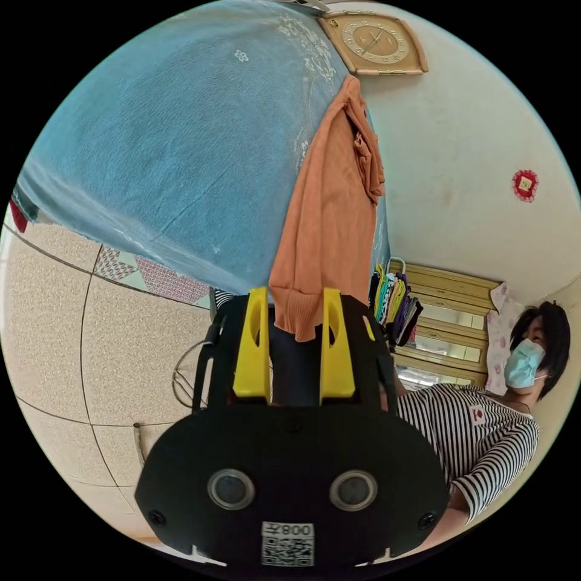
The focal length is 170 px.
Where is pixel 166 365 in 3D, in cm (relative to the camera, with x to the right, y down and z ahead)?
(-64.4, 35.4, 67.6)

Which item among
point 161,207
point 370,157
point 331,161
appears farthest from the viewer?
point 370,157

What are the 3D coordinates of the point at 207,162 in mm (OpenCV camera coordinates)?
(-76, -119, 113)

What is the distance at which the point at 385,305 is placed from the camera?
102.7cm

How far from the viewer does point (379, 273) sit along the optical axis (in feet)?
3.582

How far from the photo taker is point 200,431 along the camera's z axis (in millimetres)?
42

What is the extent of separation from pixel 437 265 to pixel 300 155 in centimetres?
251.1

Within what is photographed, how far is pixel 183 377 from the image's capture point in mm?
763

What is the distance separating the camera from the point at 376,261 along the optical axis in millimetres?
1111

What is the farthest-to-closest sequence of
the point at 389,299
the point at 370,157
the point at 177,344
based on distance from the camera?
the point at 389,299 → the point at 177,344 → the point at 370,157

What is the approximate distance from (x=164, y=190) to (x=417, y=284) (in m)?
2.531

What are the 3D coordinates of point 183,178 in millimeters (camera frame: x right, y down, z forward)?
(-92, -97, 103)

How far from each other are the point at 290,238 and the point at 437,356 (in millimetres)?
2375

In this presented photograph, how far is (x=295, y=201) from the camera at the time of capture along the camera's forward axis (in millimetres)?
213

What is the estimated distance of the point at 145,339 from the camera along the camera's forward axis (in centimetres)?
57.7

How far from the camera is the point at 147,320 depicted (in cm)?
58.0

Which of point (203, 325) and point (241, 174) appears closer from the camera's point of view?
point (241, 174)

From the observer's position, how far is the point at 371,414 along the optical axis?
0.158 feet

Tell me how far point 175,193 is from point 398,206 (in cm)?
168.9

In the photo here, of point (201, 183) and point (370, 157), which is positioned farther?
point (370, 157)

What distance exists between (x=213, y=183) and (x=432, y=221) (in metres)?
1.840

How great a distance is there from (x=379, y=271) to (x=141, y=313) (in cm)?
137.8
